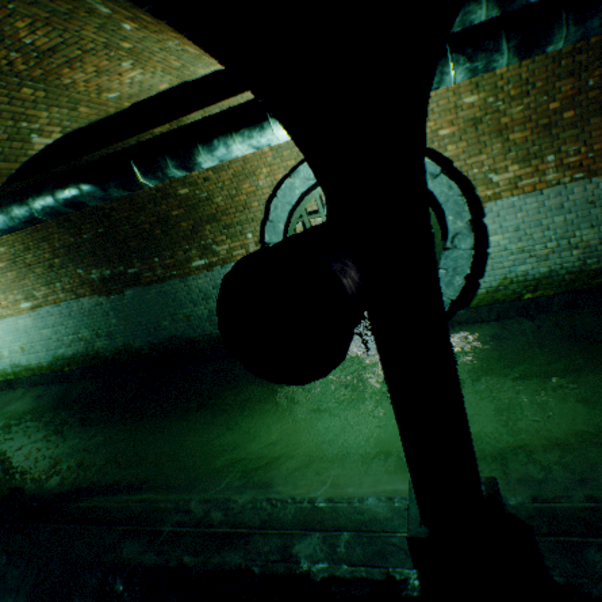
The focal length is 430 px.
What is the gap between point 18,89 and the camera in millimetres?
3816

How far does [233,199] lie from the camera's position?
7.88m

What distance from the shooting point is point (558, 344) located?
664 centimetres

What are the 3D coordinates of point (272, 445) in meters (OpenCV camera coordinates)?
(-0.42, 1.96, 6.08)

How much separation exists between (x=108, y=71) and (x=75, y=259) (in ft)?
20.4

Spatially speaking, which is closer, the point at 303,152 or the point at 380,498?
the point at 303,152

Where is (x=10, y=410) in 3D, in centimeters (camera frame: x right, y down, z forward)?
(-700, 262, 1003)

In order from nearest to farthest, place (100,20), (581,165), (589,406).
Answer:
(100,20) → (589,406) → (581,165)

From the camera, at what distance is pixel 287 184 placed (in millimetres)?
7312

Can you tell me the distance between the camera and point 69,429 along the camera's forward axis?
8.45 metres

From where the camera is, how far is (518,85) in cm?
617

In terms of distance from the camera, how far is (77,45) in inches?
135

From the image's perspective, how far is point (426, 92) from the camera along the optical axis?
226 centimetres

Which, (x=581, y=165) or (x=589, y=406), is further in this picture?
(x=581, y=165)

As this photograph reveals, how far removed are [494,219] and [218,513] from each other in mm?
5843

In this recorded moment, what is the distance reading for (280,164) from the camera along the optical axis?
7.32 m

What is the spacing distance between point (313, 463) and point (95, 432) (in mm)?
4904

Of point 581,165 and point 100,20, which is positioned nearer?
point 100,20

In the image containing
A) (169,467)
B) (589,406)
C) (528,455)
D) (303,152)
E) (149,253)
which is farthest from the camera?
(149,253)

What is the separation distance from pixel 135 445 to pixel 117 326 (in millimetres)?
3448

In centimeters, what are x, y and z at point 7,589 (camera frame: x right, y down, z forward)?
(-270, 262, 395)

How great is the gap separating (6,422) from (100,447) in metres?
3.83

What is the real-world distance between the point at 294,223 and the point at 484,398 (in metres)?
3.81
